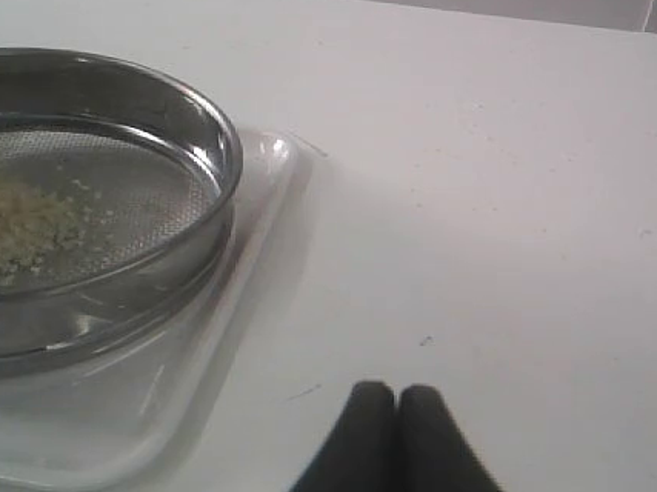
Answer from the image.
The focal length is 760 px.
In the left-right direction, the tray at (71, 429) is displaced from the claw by 4.8 inches to the left.
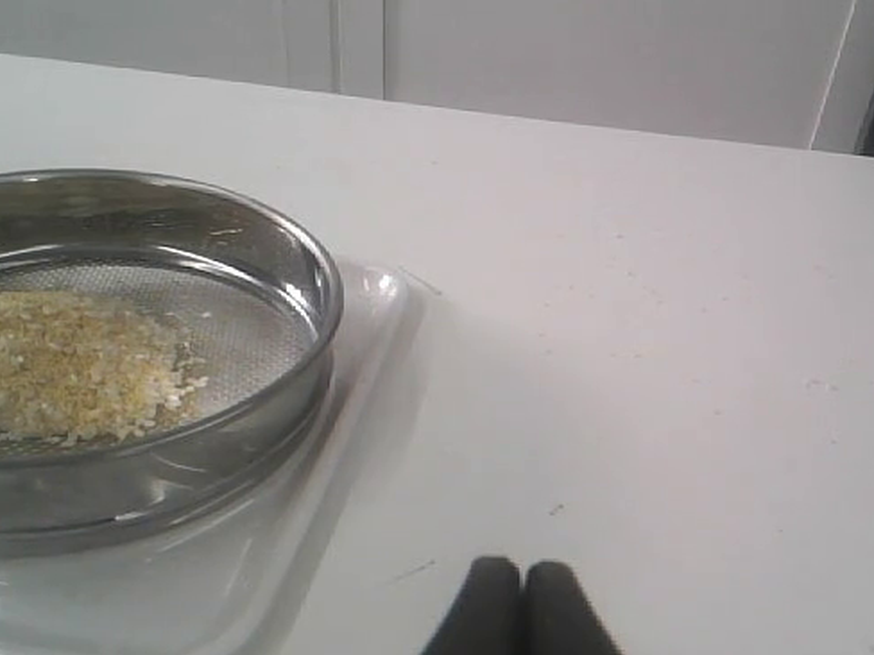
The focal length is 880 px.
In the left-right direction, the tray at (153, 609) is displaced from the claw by 4.7 inches to the left.
